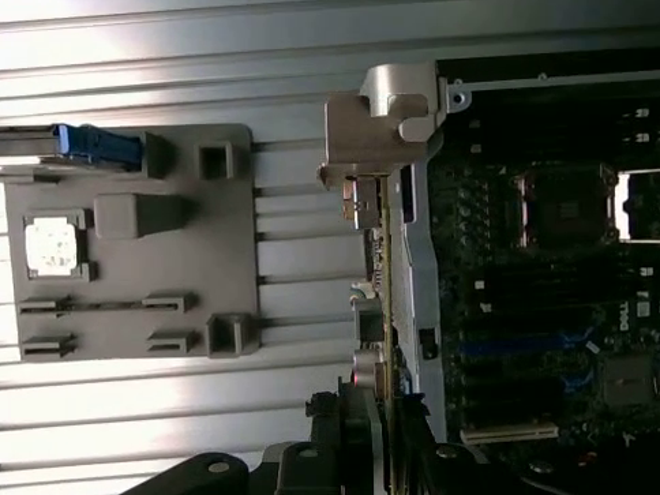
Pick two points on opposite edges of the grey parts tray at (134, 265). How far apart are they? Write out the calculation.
Actual size ~ 21.6 cm
Edges: (11, 249), (254, 239)
Size in pixels = sqrt((254 - 11)**2 + (249 - 239)**2) = 243 px
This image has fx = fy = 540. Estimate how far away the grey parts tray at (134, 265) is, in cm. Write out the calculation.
Distance from the camera = focal length * actual size / size in pixels = 540 * 21.6 / 243 = 48.0 cm
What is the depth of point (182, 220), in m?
0.478
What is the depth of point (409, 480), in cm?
11.5
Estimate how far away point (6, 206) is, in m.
0.472
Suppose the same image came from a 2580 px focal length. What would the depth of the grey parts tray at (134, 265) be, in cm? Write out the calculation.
Distance from the camera = focal length * actual size / size in pixels = 2580 * 21.6 / 243 = 229.3 cm
